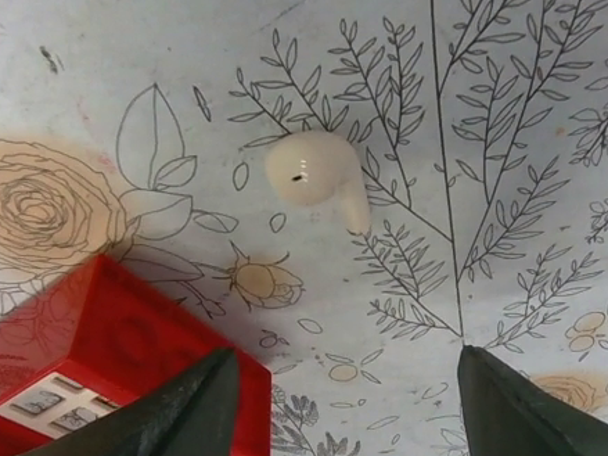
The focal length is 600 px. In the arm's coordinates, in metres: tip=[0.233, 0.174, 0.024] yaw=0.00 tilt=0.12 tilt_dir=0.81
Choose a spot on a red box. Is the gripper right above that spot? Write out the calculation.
Red box: pixel (97, 340)
Going straight down, the gripper lands at: (341, 295)
Offset right in the picture ≈ -0.055 m
Offset up in the picture ≈ 0.018 m (measured parallel to the ground, though from here the point appears below the landing spot)
Picture right, in the arm's axes = (cos(yaw), sin(yaw)) = (cos(0.00), sin(0.00)) = (1.000, 0.000)
Picture up, in the arm's axes = (-sin(yaw), cos(yaw)) = (0.000, 1.000)
Move = offset right × picture right + offset up × picture up = -0.055 × (1.000, 0.000) + 0.018 × (0.000, 1.000) = (-0.055, 0.018) m
Target = tip + move = (0.233, 0.174) + (-0.055, 0.018) = (0.178, 0.192) m
Length of the move = √((-0.055)² + 0.018²) = 0.058 m
Lined up (within 0.02 m)? 0.058 ≥ 0.02, so no
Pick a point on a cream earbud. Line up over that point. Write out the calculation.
Cream earbud: pixel (309, 165)
Going straight down, the gripper lands at: (341, 295)
Offset right in the picture ≈ -0.006 m
Offset up in the picture ≈ 0.046 m
Picture right, in the arm's axes = (cos(yaw), sin(yaw)) = (cos(0.00), sin(0.00)) = (1.000, 0.000)
Picture up, in the arm's axes = (-sin(yaw), cos(yaw)) = (0.000, 1.000)
Move = offset right × picture right + offset up × picture up = -0.006 × (1.000, 0.000) + 0.046 × (0.000, 1.000) = (-0.006, 0.046) m
Target = tip + move = (0.233, 0.174) + (-0.006, 0.046) = (0.227, 0.220) m
Length of the move = √((-0.006)² + 0.046²) = 0.046 m
Lined up before moving (within 0.02 m)? 0.046 ≥ 0.02, so no
